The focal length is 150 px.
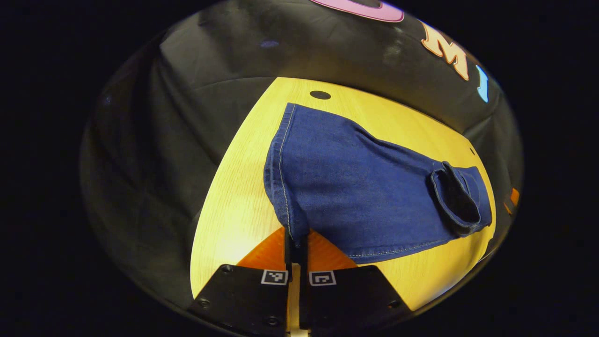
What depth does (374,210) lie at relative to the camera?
155 mm

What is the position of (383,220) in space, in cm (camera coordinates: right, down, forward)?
(9.9, 6.6, 14.8)

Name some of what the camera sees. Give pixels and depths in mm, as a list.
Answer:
- single wooden table (229,206): 142 mm

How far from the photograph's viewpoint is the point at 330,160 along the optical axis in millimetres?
180

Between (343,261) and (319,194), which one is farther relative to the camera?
(319,194)

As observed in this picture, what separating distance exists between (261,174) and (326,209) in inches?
3.34

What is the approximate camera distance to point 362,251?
0.411ft

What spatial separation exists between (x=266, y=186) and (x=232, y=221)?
57mm

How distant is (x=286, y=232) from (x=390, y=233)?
0.123 m

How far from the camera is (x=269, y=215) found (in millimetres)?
144

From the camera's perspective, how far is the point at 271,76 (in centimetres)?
32.8

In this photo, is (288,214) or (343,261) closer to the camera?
(343,261)

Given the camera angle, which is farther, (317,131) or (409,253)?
(317,131)

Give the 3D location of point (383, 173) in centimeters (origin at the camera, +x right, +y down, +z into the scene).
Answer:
(12.0, 0.4, 18.8)

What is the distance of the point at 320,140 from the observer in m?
0.200

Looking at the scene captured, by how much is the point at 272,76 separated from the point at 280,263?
44.1 centimetres

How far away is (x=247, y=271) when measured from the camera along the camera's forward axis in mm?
61

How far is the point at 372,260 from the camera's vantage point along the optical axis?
119mm
